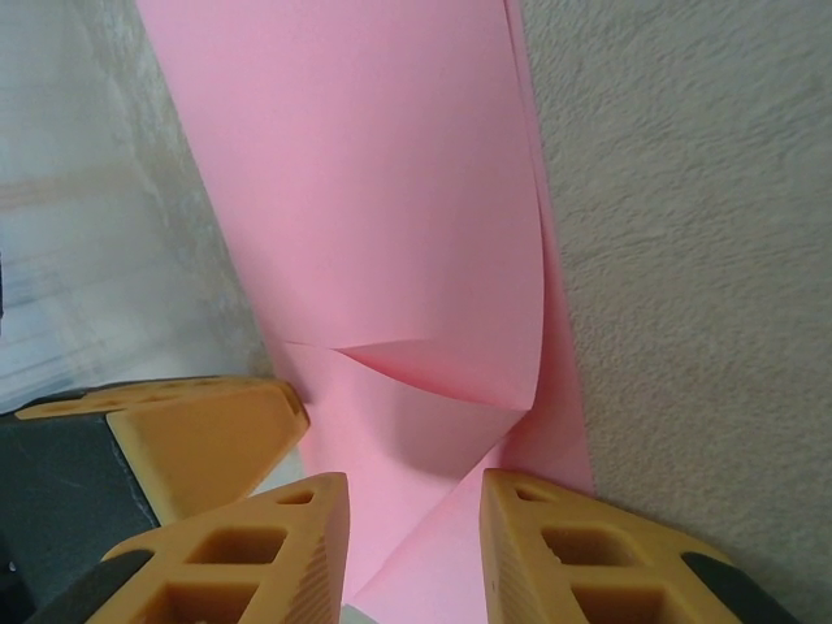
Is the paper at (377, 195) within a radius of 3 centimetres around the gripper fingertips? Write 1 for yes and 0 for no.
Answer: 0
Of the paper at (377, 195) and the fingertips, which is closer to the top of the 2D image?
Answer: the paper at (377, 195)
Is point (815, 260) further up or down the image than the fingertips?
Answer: up
